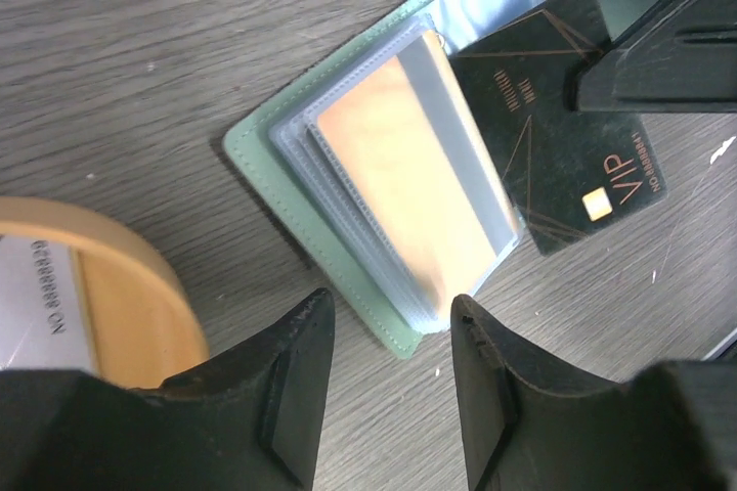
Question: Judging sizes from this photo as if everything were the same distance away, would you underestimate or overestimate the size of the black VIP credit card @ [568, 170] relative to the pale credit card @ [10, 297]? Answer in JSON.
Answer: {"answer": "underestimate"}

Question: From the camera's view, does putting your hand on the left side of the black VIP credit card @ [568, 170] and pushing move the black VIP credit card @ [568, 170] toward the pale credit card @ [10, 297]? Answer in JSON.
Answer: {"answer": "no"}

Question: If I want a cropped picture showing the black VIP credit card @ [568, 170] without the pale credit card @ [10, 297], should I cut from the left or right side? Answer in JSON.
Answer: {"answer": "left"}

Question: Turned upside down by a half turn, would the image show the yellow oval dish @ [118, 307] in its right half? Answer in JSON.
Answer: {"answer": "yes"}

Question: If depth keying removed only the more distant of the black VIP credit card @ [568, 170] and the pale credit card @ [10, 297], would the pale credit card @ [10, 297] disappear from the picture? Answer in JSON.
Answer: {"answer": "no"}

